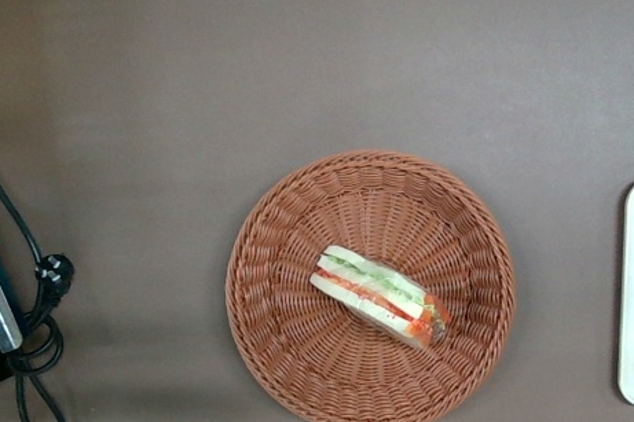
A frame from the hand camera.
> The sandwich: how long? Roughly is fine. Spell it out.
fifteen centimetres
> Width across the sandwich, please. Roughly is fine. Spell it out.
five centimetres
> Which is further into the scene, the sandwich or the round reddish-brown basket?
the round reddish-brown basket
> If you measured straight from the sandwich at (383, 298) to the round reddish-brown basket at (286, 367) with a ruler, what would you get? Roughly is fine. Spell it out.
sixteen centimetres
